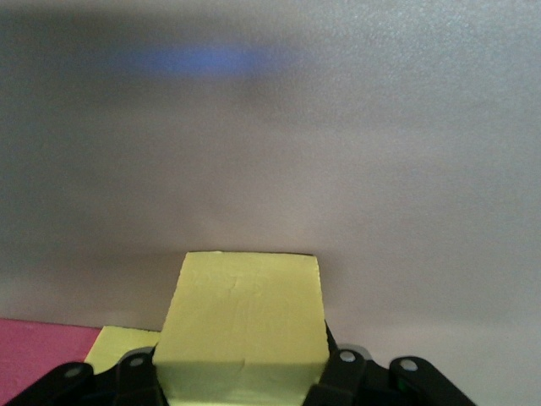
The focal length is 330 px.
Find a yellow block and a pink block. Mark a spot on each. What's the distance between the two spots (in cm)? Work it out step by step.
Yellow block: at (243, 340), depth ≈ 11.0 cm
Pink block: at (35, 347), depth ≈ 16.5 cm
Difference across the image ≈ 11.4 cm
Depth difference = 16.5 − 11.0 = 5.5 cm
Straight-line distance = √(difference across the image² + depth difference²) = √(11.4² + 5.5²) = 12.7 cm
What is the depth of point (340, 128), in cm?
13.0
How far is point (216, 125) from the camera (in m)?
0.13
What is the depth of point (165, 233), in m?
0.15
